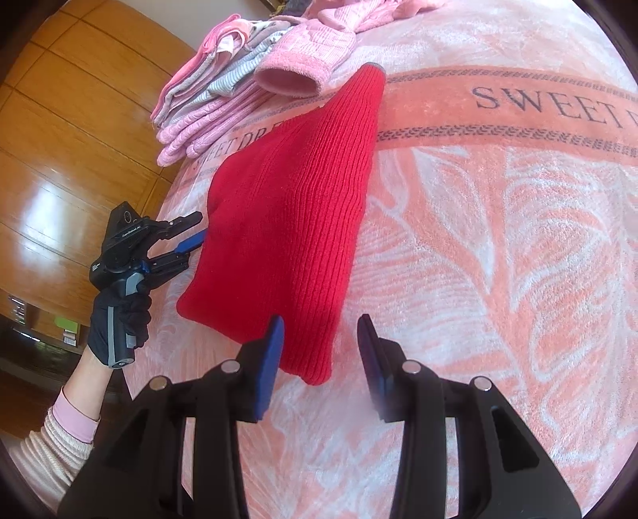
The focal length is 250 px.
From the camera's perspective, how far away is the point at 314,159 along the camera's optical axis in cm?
16.6

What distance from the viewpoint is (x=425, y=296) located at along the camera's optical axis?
0.141 meters

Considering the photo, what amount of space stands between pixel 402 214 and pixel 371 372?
11.8cm

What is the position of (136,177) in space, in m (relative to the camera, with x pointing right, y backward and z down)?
(-1.275, -1.269, -0.585)

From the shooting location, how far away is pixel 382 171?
0.192 m

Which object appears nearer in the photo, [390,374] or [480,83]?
[390,374]

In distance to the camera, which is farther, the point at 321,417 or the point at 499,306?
the point at 321,417

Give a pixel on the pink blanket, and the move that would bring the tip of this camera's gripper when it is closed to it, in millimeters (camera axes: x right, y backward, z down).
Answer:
[499, 240], offset (110, 6, -50)

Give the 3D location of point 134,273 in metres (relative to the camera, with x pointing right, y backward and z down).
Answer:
(-0.232, -0.242, 0.015)

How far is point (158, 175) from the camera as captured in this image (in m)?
1.402

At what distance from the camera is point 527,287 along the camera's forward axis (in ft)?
0.342

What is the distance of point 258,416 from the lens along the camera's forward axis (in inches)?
2.58

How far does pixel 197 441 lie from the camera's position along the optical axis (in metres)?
0.045

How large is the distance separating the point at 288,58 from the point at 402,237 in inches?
12.36

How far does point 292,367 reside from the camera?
0.143 metres

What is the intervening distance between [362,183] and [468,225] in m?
0.081

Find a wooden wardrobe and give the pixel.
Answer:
(60, 140)

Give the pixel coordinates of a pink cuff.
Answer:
(295, 76)

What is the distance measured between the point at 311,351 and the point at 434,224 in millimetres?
115

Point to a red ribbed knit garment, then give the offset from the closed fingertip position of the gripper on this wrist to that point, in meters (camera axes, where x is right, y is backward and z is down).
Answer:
(291, 224), offset (-0.020, -0.032, -0.062)

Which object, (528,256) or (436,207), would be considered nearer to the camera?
(528,256)
